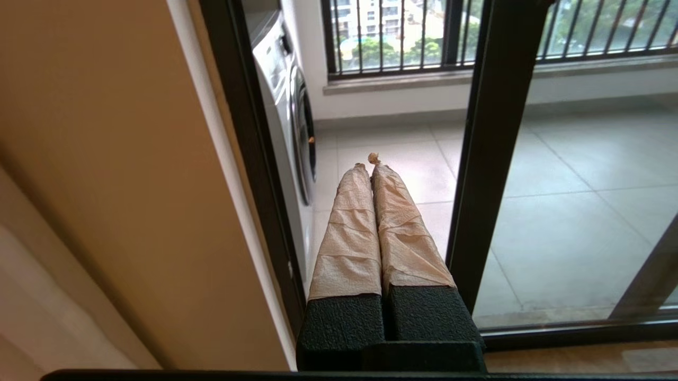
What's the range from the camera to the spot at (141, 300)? Approximately 595 mm.
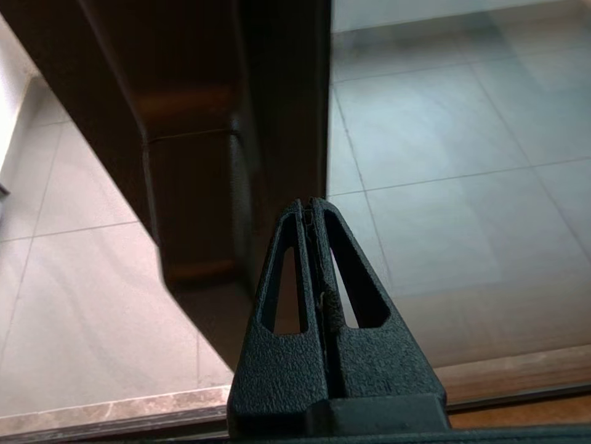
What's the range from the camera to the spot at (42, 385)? Approximately 1137 mm.
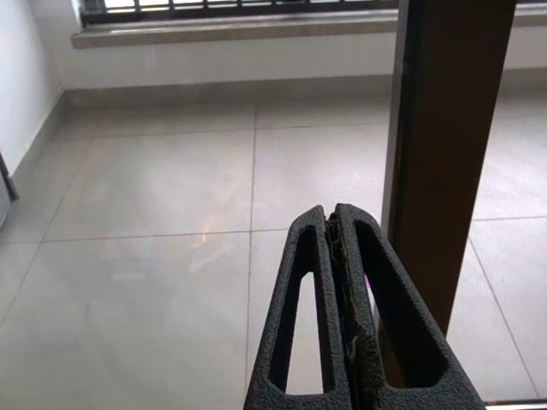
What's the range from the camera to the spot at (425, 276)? Approximately 663 mm.
